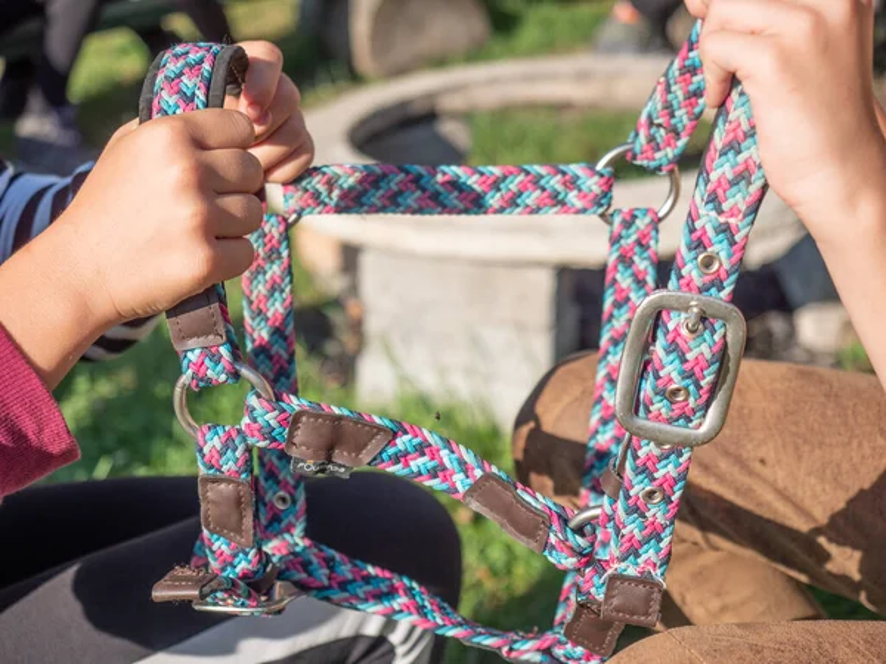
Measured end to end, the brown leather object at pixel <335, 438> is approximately five centimetres.
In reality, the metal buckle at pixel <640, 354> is five centimetres wide.
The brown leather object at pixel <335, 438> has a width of two centimetres.
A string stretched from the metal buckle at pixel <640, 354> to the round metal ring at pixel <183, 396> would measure twenty-one centimetres.
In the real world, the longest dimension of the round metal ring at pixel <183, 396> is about four centimetres.
